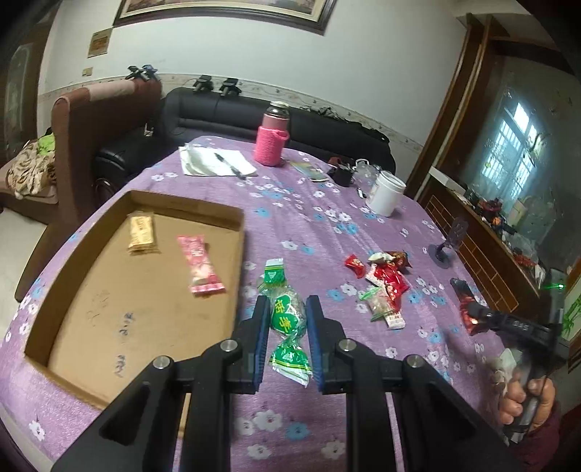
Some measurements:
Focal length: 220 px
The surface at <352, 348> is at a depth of 7.1 centimetres.
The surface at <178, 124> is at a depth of 125.5 centimetres.
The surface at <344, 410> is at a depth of 18.1 centimetres.
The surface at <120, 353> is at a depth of 15.2 centimetres.
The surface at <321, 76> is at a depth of 133.7 centimetres.
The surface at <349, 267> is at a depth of 36.5 centimetres.
